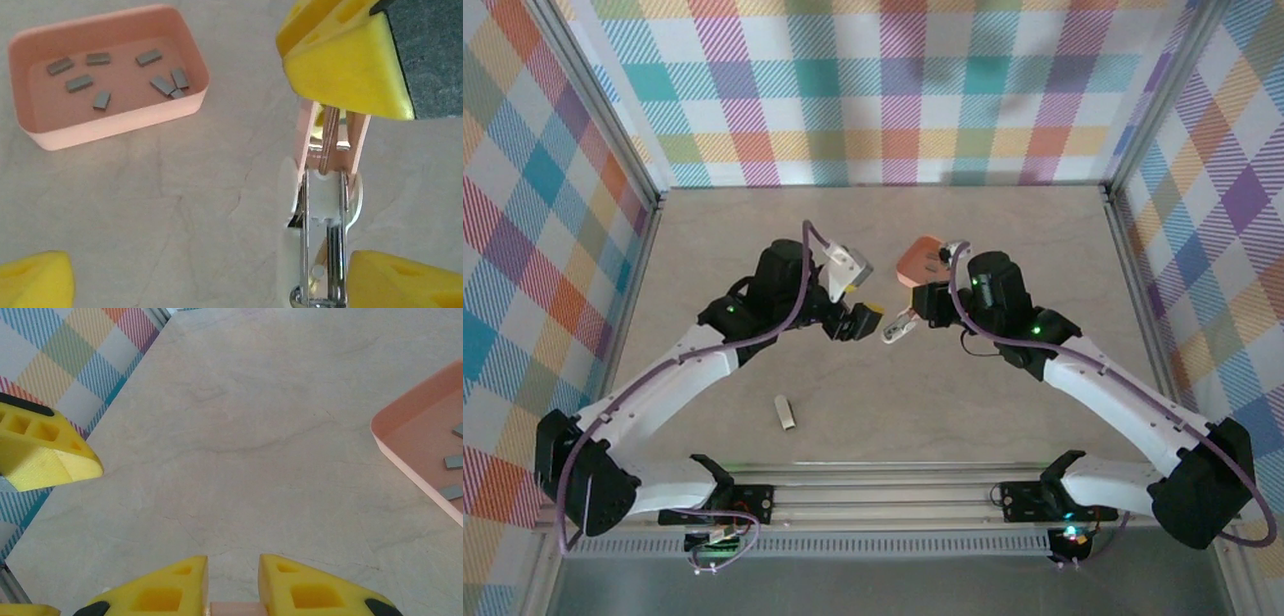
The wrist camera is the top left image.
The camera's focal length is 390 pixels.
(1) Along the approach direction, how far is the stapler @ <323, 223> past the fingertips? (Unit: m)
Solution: 0.047 meters
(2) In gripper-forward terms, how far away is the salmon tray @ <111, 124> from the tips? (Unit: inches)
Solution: 10.0 inches
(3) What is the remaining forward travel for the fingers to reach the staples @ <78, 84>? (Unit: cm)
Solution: 31.6 centimeters
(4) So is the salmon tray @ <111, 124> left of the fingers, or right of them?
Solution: left
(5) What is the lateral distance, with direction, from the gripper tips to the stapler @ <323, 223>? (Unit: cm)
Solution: 4.4 centimeters right
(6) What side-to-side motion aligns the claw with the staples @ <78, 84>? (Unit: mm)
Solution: 136 millimeters left
